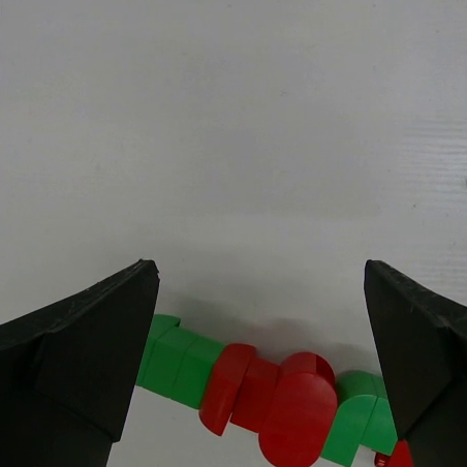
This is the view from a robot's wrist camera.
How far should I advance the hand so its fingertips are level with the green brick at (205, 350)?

~0.017 m

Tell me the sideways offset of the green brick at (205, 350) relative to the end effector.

0.037 m left

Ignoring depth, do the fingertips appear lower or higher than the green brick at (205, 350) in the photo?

higher

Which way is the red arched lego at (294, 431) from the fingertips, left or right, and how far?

0.018 m right

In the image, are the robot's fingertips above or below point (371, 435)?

above

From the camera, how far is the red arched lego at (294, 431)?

~0.236 m

